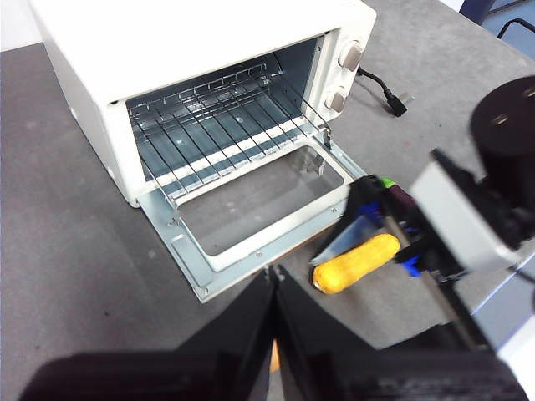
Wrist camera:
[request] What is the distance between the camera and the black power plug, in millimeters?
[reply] 674 mm
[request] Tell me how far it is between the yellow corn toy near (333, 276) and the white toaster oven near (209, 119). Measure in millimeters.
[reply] 319 mm
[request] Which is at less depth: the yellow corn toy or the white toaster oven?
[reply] the yellow corn toy
